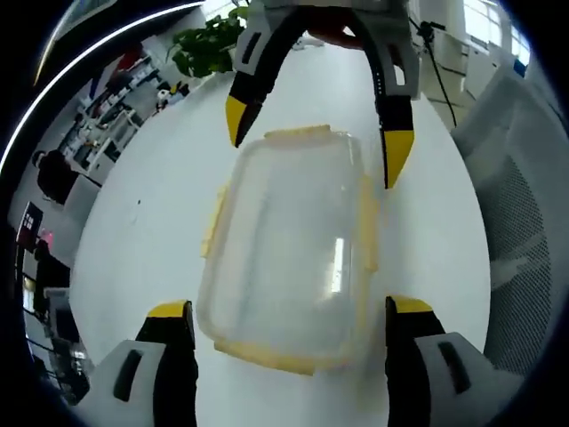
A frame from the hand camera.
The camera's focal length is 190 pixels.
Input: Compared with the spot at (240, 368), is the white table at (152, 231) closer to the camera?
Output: No.
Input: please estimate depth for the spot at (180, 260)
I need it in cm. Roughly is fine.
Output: 22 centimeters.
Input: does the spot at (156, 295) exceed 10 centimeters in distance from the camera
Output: Yes.
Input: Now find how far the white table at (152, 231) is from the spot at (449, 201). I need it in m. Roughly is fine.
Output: 0.44 meters.
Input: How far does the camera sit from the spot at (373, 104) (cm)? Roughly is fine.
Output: 27 centimeters.
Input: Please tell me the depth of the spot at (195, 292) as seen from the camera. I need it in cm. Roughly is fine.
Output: 20 centimeters.
